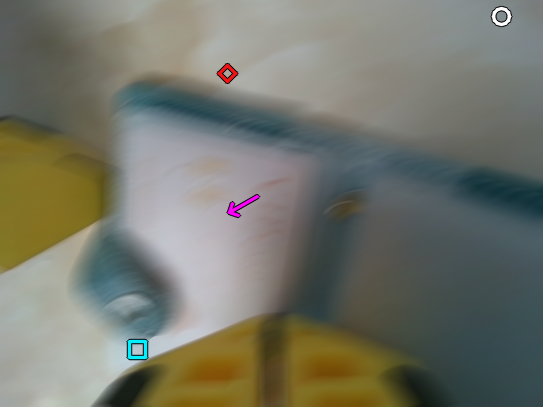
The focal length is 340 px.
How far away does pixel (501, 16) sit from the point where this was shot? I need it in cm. 6.4 cm
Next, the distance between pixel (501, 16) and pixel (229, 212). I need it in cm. 7.2 cm
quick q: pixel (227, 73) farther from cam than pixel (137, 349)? no
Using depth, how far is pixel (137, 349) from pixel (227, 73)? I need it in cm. 9.9 cm
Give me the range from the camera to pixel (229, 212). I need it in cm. 8.9 cm
